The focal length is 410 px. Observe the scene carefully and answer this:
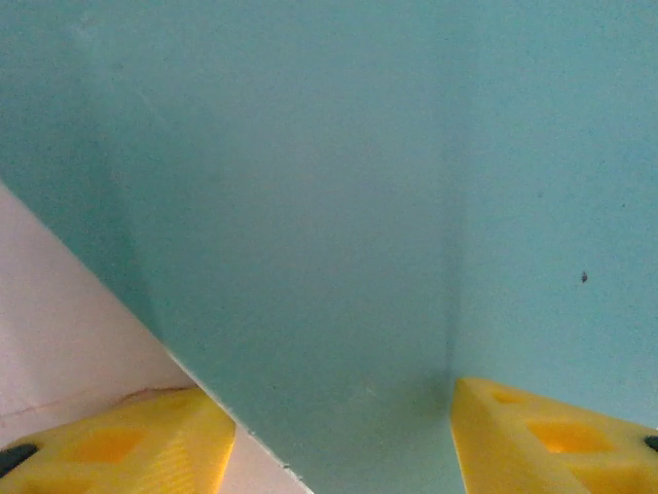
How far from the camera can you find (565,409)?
0.073m

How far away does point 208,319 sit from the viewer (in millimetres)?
84

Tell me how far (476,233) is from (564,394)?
0.223 ft

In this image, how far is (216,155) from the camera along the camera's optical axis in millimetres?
80

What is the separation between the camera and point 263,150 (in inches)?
3.29

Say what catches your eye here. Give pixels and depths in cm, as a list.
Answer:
- folder (339, 206): 9.1 cm

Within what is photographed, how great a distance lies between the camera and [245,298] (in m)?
0.087

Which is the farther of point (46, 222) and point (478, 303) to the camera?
point (478, 303)

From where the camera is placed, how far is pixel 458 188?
0.333ft

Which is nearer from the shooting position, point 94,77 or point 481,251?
point 94,77

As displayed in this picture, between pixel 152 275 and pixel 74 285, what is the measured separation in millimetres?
13

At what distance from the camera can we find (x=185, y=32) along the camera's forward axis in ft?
0.241

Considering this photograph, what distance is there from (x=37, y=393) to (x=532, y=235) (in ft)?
0.401

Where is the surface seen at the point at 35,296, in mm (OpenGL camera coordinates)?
(-53, -9, -72)

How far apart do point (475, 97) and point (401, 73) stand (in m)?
0.021

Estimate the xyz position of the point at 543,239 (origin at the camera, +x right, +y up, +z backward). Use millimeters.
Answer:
(61, 2, -115)

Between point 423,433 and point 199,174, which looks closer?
point 199,174

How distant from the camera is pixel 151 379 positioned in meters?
0.083
